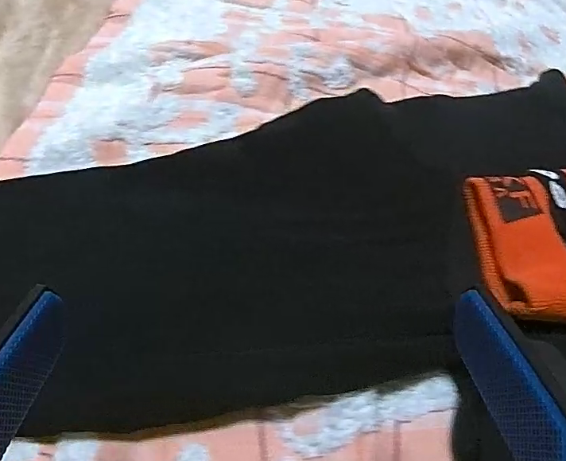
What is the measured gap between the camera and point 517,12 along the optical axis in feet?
1.38

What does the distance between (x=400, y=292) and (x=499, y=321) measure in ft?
0.36

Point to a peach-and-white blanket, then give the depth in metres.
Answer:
(337,26), 0.348 metres

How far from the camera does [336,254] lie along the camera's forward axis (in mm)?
219

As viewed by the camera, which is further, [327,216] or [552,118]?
[552,118]

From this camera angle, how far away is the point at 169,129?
26.3 cm

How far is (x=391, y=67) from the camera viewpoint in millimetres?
319

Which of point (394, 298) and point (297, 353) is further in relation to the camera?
point (394, 298)

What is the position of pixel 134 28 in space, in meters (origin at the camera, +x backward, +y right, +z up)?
(-0.309, -0.104, 0.139)

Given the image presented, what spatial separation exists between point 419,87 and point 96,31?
0.23 m

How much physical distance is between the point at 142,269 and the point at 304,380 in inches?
3.32

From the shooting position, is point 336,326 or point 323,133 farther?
point 323,133

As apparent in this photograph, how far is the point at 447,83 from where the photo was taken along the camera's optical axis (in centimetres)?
32.8

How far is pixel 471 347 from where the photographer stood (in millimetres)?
108

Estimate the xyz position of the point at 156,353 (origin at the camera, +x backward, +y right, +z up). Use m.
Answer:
(-0.186, -0.049, -0.050)

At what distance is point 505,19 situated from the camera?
0.40 metres

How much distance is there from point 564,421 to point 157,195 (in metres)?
0.20

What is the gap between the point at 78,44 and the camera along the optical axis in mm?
303
